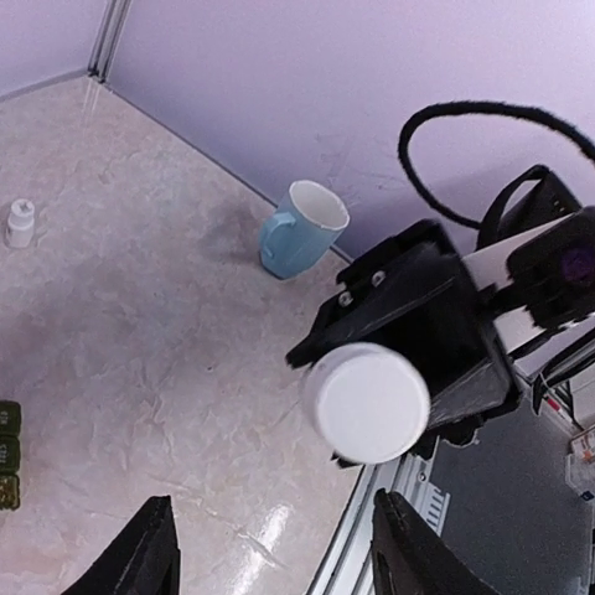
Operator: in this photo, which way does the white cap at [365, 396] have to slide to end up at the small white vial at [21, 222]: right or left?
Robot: Left.
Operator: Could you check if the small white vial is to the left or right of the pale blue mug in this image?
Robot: Left.
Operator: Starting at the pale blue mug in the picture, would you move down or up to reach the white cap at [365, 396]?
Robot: Down.
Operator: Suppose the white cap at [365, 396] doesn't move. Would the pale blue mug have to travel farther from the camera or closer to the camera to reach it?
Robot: Closer.
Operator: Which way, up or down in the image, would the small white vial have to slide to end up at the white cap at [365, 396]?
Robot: Down.
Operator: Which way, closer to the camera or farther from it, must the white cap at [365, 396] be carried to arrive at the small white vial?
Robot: Farther.
